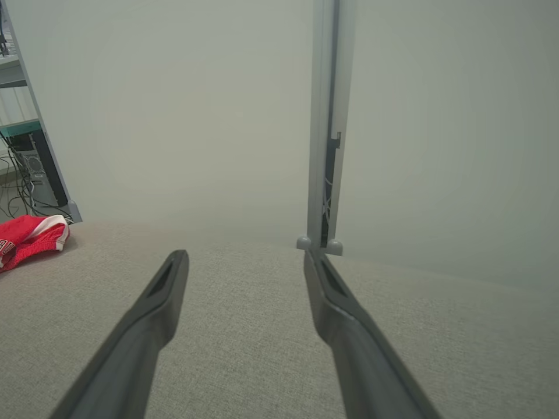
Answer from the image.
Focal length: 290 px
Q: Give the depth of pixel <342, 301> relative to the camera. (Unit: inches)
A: 3.2
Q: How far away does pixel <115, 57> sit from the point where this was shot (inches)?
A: 29.6
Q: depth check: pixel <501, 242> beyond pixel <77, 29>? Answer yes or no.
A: no
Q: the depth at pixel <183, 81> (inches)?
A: 28.2
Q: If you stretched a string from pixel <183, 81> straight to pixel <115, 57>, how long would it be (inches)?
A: 8.9
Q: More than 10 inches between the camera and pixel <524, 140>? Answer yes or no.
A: yes
